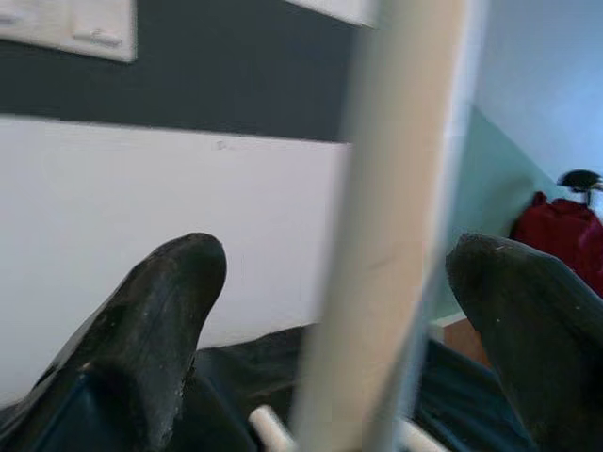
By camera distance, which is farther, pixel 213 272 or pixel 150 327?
pixel 213 272

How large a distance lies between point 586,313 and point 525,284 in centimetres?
1.2

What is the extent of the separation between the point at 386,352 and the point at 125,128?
485 millimetres

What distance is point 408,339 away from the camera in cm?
7.8

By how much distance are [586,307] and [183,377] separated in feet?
0.25

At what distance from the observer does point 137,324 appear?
0.06 m

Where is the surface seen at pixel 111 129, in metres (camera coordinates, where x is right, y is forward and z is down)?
(-0.236, 0.465, -0.117)

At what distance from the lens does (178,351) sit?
0.07m

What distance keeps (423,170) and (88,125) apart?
0.48m

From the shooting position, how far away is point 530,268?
7.4 centimetres

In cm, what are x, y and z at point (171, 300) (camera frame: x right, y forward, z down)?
(-2.5, 7.1, 1.4)

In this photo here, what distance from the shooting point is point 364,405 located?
0.08 metres

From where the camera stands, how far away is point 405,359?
7.9cm

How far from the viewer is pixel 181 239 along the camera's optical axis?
89 millimetres

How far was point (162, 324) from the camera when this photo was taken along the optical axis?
0.07 metres

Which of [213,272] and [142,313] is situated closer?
[142,313]

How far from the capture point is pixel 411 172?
3.06 inches

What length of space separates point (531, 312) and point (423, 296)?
20mm

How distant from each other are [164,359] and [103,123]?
0.47 meters

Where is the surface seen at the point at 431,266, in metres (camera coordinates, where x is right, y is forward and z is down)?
(0.025, 0.077, 0.008)
